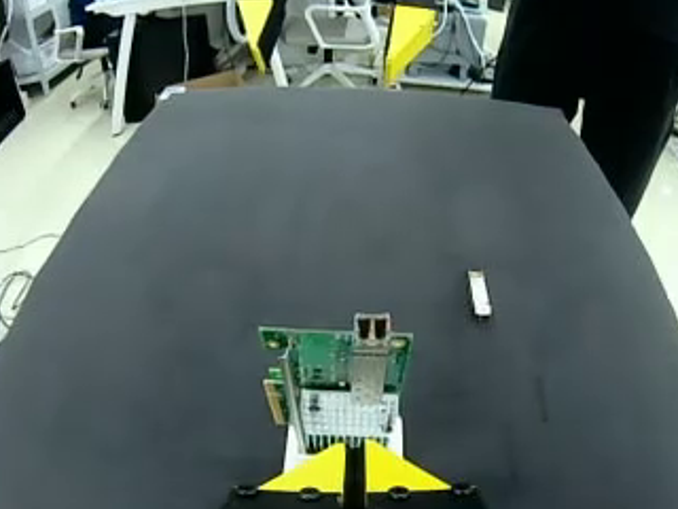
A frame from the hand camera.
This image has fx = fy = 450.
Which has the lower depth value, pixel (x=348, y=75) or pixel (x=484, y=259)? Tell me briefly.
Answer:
Going with pixel (x=484, y=259).
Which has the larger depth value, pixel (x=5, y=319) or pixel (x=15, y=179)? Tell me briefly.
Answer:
Looks like pixel (x=15, y=179).
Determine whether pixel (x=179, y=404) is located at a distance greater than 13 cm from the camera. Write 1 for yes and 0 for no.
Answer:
1
